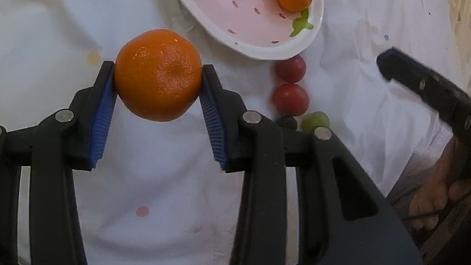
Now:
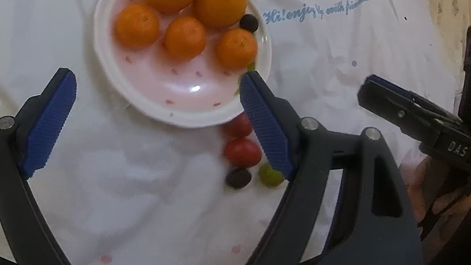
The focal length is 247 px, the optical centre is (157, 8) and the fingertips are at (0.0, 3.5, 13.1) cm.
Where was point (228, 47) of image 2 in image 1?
out of view
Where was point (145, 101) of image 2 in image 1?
[211, 24]
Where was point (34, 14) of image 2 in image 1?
out of view
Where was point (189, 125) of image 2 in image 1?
[252, 56]
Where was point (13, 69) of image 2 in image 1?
out of view
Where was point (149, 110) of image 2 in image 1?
[216, 33]
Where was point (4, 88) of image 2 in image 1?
out of view
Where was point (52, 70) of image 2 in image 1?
out of view
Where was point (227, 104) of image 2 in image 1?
[284, 43]
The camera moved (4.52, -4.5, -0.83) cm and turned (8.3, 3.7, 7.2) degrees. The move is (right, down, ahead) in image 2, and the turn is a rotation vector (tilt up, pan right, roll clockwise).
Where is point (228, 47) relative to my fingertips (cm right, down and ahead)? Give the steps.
Same point in image 1: out of view, so can't triangulate
Depth ≈ 24.8 cm
Right of the camera ≈ 7.5 cm
Down from the camera ≈ 4.2 cm
From the fingertips = (right, down, depth) - fingertips = (7.5, 4.2, 24.8) - (0.0, 3.5, 13.1) = (7.5, 0.7, 11.7) cm
Is that point where the fingertips would close? no
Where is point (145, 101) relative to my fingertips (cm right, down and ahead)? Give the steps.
Same point in image 1: (211, 24)
Lens distortion: small
Without the rotation = (211, 24) rotated by (-8.3, -3.7, -7.2) degrees = (199, 54)
Disparity in x = 199 - 145 = 54 px
Pixels from centre = 199 - 157 = 42 px
Depth = (focal length × move right - pixels from centre × move ahead) / disparity = (247 × 4.52 - 42 × (-0.83)) / 54 = (1116.44 - (-34.86)) / 54 = 1151.3 / 54 = 21.3 cm
Right of the camera ≈ -1.1 cm
Down from the camera ≈ 8.5 cm
From the fingertips = (right, down, depth) - fingertips = (-1.1, 8.5, 21.3) - (0.0, 3.5, 13.1) = (-1.1, 5.0, 8.2) cm
Is that point where the fingertips would close? no
